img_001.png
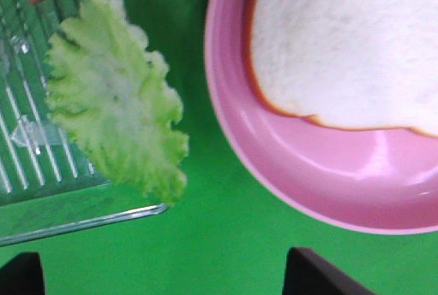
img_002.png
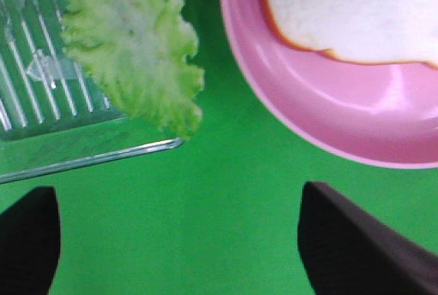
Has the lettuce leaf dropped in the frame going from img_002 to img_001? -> yes
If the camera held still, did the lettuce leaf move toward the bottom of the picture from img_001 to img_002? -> no
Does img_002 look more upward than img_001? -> no
